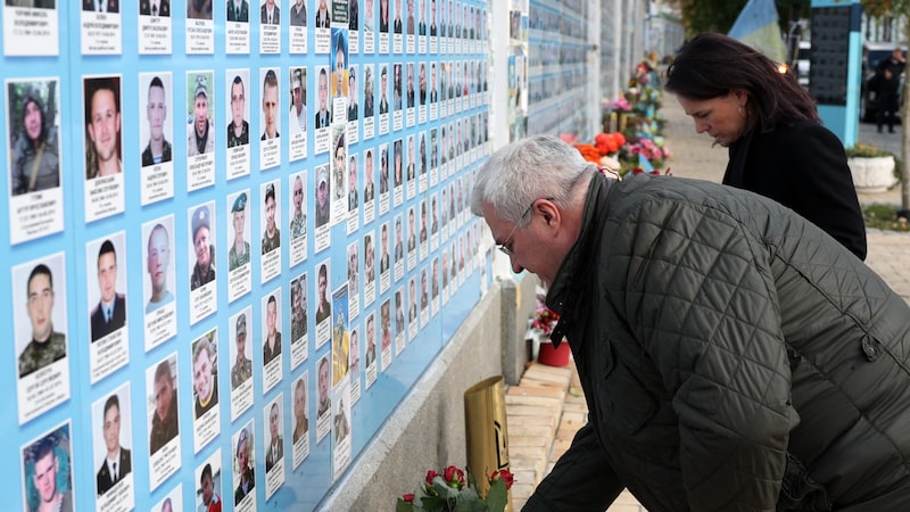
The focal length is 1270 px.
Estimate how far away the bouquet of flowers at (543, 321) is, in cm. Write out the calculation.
Endpoints: (538, 301), (548, 336)
Real span ≈ 21.4 cm
Apparent span = √((548 − 538)² + (336 − 301)²) = 36 px
Distance from the camera = focal length × real span ÷ apparent span = 1270 × 21.4 ÷ 36 = 754.9 cm
